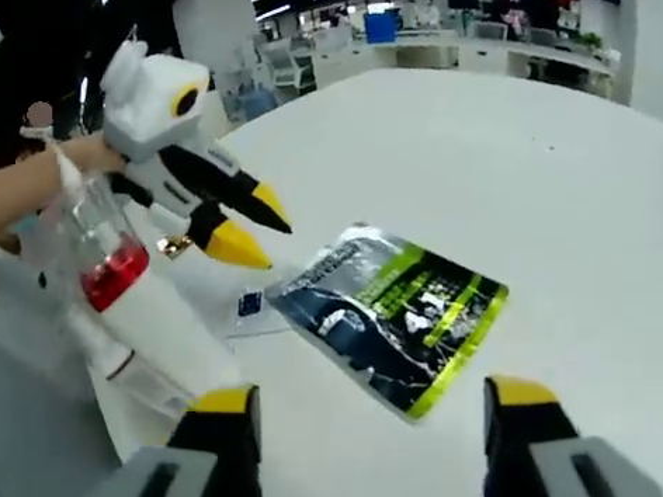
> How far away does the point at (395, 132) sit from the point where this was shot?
It's 44.5cm away.
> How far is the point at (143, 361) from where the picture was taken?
Around 13.3cm.
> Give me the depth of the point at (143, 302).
That's 11.1cm.
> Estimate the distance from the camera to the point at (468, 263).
It's 21.8cm away.
